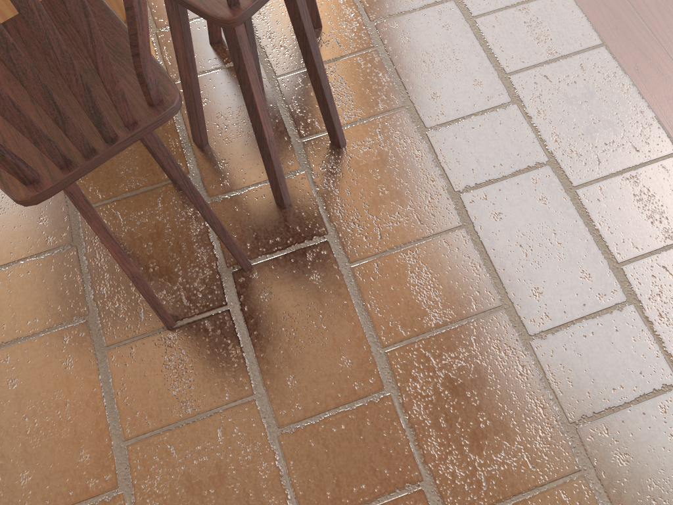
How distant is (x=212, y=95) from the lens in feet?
7.22

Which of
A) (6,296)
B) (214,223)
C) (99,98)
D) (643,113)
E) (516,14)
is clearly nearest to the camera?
(99,98)

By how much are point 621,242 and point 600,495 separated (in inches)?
31.3

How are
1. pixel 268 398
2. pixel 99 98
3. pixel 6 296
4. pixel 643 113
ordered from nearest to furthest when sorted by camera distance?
pixel 99 98, pixel 268 398, pixel 6 296, pixel 643 113

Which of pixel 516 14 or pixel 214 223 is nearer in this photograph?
pixel 214 223

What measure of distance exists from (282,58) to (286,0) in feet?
2.47

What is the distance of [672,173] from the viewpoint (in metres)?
2.01

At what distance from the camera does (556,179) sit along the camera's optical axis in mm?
2016

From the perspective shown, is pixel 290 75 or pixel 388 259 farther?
pixel 290 75

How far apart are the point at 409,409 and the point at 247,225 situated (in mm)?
802

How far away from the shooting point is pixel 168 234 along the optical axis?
1.98 meters

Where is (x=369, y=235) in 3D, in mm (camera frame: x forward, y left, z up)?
(1957, -109, 58)

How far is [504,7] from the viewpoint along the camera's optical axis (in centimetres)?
232

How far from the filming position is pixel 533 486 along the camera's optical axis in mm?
1641

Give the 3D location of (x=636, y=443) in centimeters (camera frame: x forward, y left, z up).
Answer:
(168, -86, -55)

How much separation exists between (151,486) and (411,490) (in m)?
0.74

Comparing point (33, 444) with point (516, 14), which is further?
point (516, 14)

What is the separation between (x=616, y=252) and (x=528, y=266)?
295 mm

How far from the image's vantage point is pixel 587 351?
70.2 inches

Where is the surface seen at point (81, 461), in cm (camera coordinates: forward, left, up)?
(171, 75, -61)

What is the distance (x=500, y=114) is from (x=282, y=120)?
2.61ft

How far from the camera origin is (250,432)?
172 cm

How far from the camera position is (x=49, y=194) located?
109 cm
